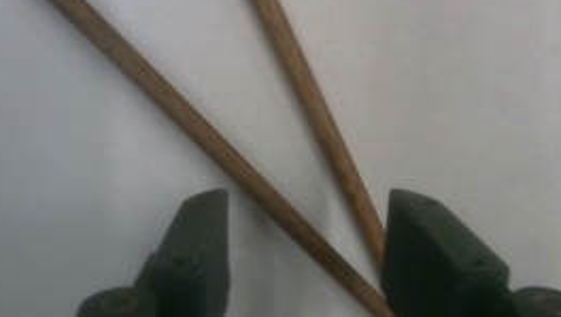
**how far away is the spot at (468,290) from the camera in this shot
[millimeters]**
68 millimeters

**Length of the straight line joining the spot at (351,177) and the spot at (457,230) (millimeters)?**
53 millimeters

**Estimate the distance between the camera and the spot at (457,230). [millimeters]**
80 millimeters

